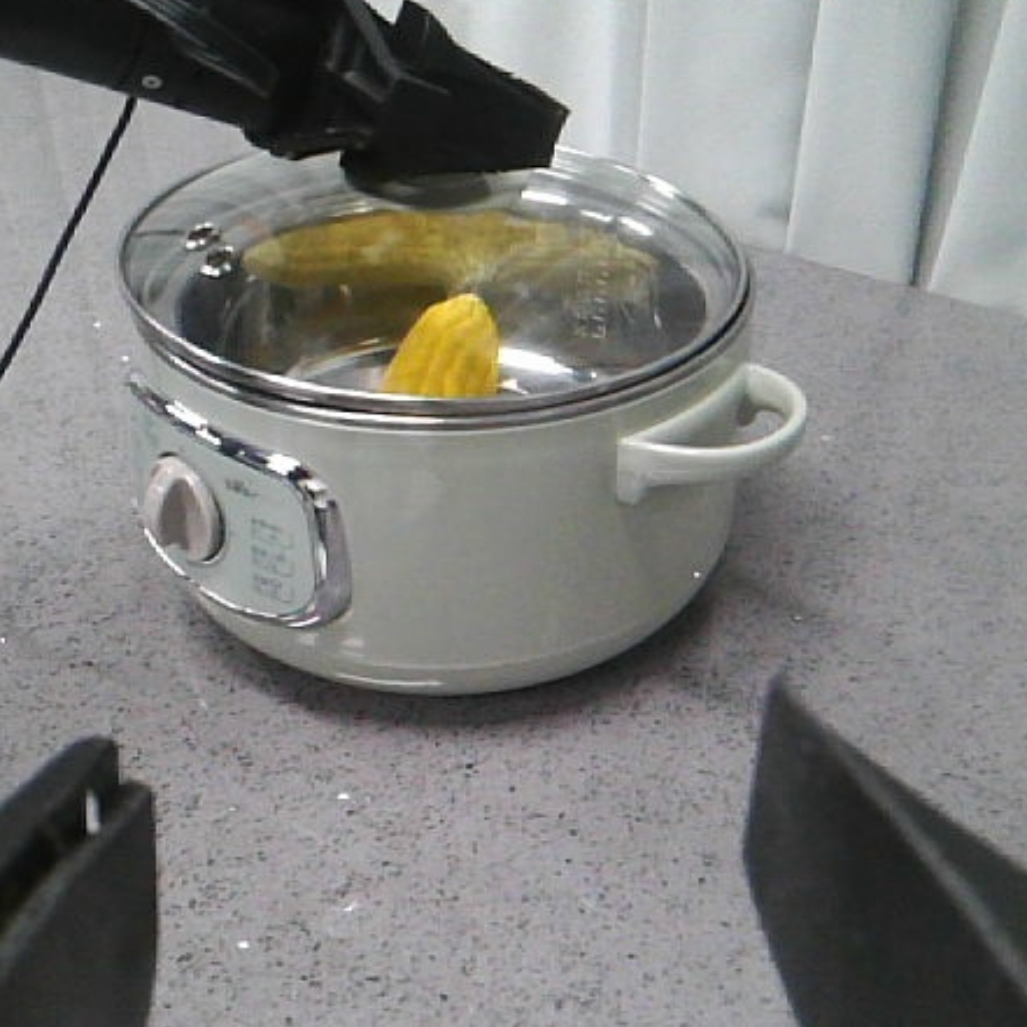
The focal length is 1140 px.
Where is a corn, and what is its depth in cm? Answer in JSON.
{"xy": [452, 348], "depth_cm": 48.1}
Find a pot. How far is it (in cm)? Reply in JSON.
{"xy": [431, 546], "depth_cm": 37.1}
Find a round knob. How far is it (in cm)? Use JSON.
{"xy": [178, 511], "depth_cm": 40.6}
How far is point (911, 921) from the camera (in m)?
0.081
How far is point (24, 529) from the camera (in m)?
0.535
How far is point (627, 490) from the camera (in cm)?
37.2
